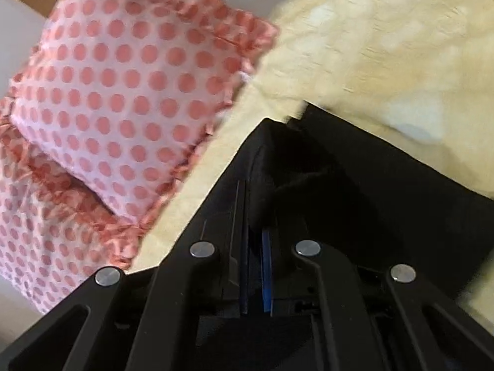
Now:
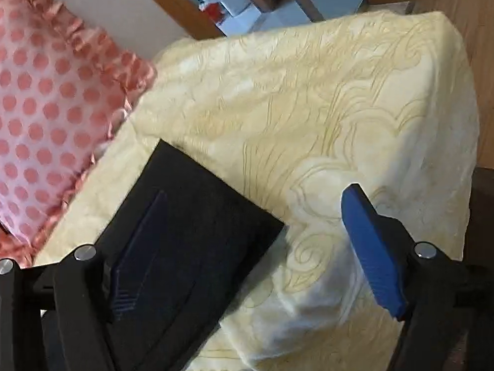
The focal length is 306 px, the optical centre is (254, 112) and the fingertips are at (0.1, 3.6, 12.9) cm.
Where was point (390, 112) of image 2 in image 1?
out of view
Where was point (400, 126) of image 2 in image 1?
out of view
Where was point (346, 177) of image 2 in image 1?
out of view
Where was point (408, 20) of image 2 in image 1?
out of view
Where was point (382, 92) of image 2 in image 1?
out of view
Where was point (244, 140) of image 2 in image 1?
[438, 97]
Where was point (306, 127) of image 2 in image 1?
out of view
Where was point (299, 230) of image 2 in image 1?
out of view
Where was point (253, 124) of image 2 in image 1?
[442, 76]
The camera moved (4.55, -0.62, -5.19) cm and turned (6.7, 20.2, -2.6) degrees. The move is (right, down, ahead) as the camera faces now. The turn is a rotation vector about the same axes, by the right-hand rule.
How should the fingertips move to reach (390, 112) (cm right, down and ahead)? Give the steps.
In image 1: out of view, so can't triangulate
Depth ≈ 14.5 cm
Right of the camera ≈ 7.0 cm
Down from the camera ≈ 0.0 cm
From the fingertips = (right, down, depth) − fingertips = (7.0, 0.0, 14.5) − (0.1, 3.6, 12.9) = (6.9, -3.6, 1.6) cm
Between the fingers? no
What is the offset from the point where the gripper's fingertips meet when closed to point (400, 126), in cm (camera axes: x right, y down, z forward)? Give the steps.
In image 1: out of view, so can't triangulate
Depth ≈ 13.7 cm
Right of the camera ≈ 7.1 cm
Down from the camera ≈ 0.7 cm
From the fingertips = (right, down, depth) − fingertips = (7.1, 0.7, 13.7) − (0.1, 3.6, 12.9) = (7.0, -2.9, 0.8) cm
Between the fingers? no
